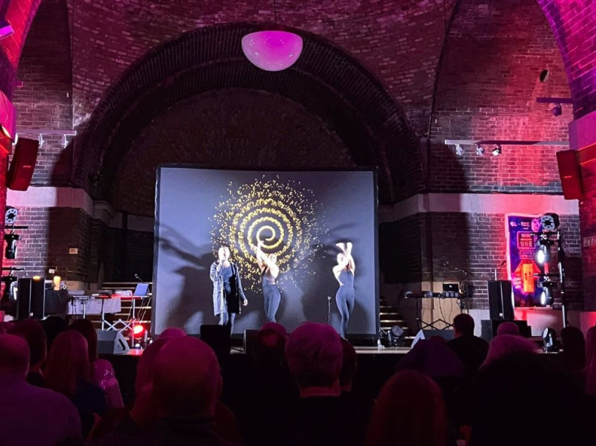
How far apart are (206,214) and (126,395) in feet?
22.7

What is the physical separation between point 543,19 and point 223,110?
8568mm

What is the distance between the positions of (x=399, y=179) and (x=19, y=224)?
8904 mm

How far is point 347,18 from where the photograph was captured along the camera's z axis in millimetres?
14101

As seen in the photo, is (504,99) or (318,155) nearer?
(504,99)

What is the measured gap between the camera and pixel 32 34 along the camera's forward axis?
12654 millimetres

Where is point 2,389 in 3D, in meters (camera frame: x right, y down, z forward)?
(-1.16, 0.65, 2.42)

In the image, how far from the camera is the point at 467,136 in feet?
47.1

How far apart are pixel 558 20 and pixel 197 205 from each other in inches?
313

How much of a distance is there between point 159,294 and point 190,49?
19.6 feet

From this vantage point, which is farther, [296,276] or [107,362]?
[296,276]

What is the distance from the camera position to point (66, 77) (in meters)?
13.4

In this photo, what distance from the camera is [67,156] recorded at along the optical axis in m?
13.7

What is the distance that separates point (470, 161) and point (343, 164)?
3891 mm

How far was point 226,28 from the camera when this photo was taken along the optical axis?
14.3 meters

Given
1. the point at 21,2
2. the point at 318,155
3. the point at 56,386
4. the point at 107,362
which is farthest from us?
the point at 318,155

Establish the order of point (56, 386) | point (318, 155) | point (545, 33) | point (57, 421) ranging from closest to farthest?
1. point (57, 421)
2. point (56, 386)
3. point (545, 33)
4. point (318, 155)

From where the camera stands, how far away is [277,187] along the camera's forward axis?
559 inches

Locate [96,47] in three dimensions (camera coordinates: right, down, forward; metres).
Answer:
(-4.37, -3.81, 13.38)

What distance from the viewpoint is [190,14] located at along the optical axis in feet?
45.4

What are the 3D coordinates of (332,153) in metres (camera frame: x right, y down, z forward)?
(0.96, -1.96, 17.43)

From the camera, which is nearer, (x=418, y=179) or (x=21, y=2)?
(x=21, y=2)

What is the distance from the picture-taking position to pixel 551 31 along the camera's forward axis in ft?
43.3
